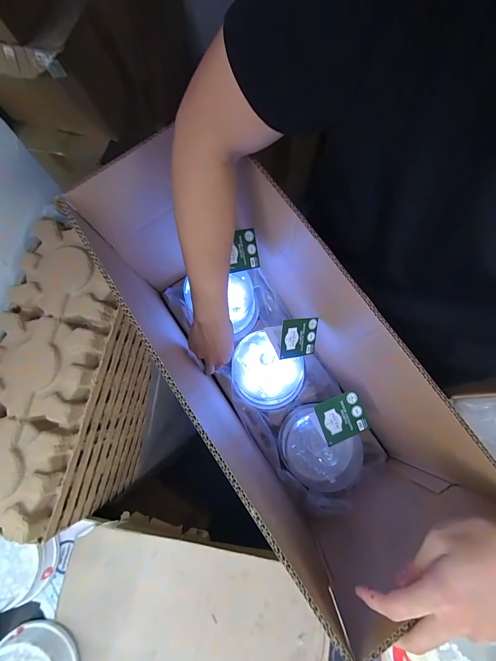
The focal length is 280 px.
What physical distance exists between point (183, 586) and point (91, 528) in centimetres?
20.5

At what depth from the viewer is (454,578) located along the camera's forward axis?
0.631ft

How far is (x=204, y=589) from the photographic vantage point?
0.48m

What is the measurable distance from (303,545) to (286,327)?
0.33 metres

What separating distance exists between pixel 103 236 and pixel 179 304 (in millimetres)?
220

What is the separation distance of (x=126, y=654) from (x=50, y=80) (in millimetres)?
1676

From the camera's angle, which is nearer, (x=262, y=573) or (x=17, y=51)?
(x=262, y=573)

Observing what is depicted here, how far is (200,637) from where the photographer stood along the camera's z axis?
460 millimetres

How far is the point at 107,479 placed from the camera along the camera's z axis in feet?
1.95

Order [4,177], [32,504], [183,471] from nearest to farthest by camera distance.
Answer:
[32,504] < [4,177] < [183,471]

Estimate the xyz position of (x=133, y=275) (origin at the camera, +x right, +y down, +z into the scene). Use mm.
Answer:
(-203, -93, 535)

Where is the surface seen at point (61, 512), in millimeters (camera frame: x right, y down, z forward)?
(-311, 310, 469)

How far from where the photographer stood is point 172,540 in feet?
1.67

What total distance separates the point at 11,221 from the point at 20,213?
1.01 inches

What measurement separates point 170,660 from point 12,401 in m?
0.53

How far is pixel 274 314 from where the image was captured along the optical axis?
607 millimetres

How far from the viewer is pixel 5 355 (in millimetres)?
509

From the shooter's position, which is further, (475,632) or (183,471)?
(183,471)

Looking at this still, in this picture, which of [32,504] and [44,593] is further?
[44,593]

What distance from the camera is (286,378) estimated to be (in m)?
0.57

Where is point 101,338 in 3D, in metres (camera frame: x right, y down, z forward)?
(-0.253, 0.019, 0.510)

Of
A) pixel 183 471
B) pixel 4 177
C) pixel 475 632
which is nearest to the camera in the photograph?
pixel 475 632

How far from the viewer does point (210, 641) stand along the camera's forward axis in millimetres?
455
